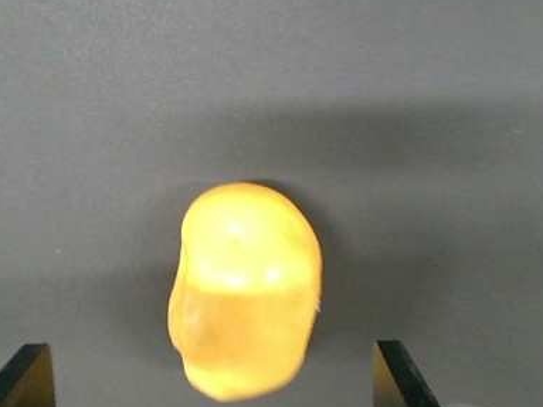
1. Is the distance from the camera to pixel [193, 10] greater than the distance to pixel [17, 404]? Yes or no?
Yes
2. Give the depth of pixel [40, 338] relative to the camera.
26.6 cm
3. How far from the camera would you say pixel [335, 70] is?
23.5 cm
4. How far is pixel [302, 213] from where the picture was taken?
25.2 cm
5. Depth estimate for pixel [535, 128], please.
24.4 cm
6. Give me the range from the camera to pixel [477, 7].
22.9 cm
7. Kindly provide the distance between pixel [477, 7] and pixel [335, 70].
6.4 cm
